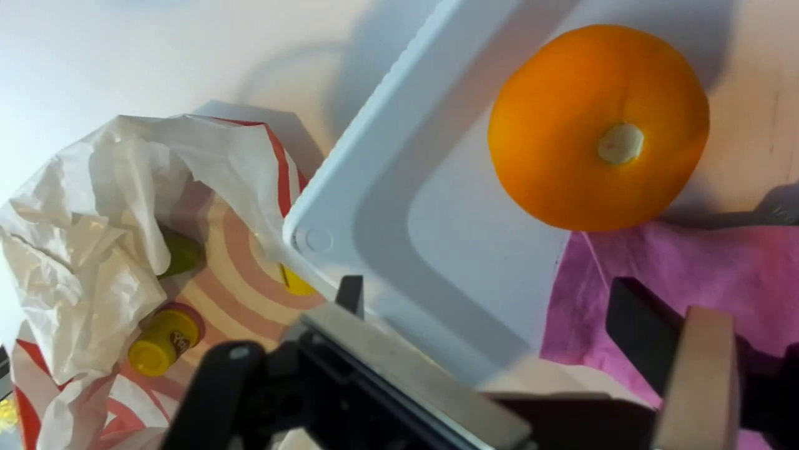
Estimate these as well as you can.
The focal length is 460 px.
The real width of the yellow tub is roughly 0.04 meters.
